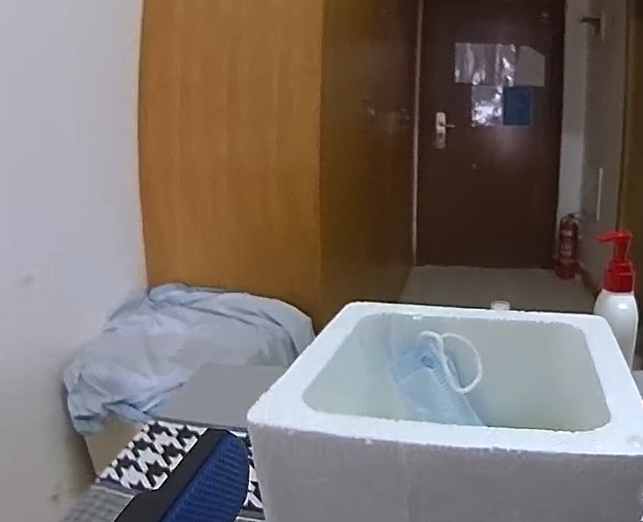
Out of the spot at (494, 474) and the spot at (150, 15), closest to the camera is the spot at (494, 474).
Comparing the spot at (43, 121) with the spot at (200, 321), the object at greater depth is the spot at (200, 321).
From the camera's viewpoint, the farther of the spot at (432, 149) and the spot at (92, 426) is the spot at (432, 149).
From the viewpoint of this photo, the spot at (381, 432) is 0.22 m away.
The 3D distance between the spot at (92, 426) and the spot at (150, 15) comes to 1.16 m.
